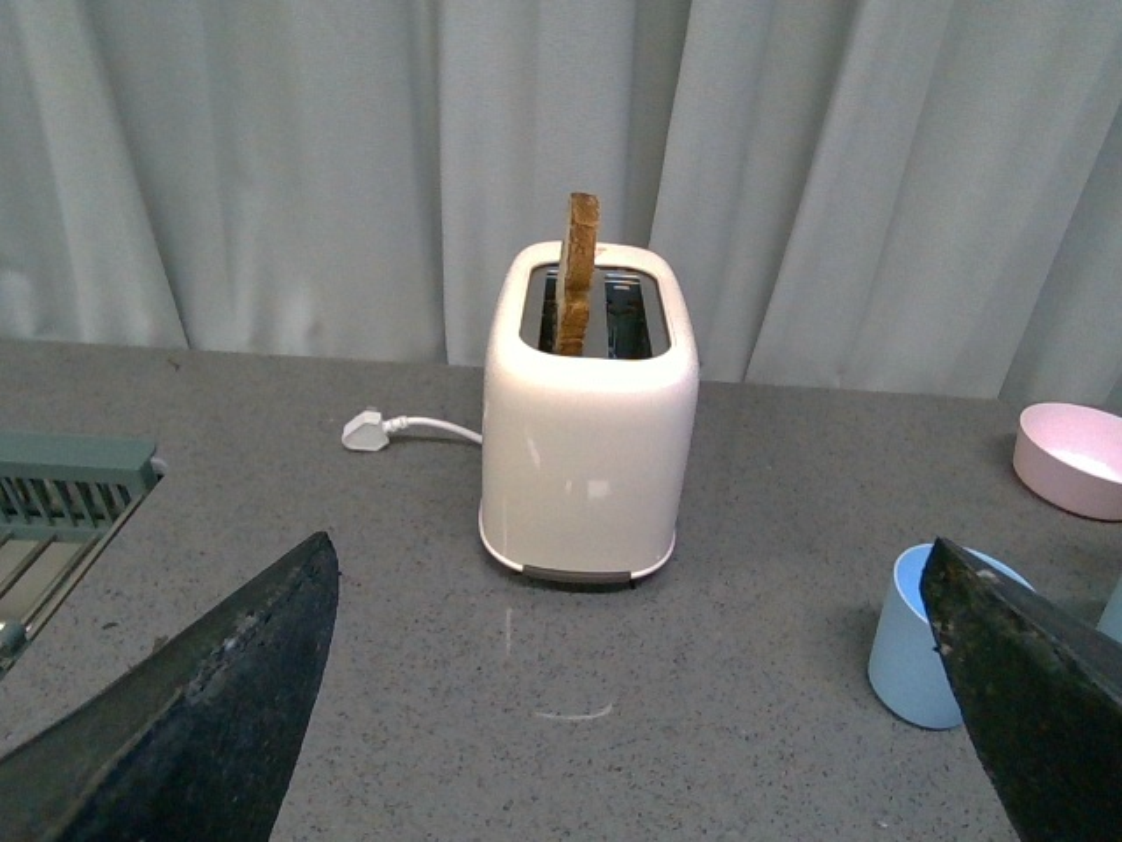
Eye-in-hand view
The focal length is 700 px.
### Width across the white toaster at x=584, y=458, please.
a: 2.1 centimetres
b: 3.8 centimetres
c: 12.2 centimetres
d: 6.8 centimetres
c

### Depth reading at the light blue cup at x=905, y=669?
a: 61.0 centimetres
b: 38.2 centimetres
b

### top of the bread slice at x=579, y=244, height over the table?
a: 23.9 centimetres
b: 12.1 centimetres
a

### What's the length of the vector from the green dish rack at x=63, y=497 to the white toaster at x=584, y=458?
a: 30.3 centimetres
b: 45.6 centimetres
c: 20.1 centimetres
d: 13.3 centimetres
b

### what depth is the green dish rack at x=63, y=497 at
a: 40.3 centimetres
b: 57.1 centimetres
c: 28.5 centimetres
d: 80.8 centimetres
b

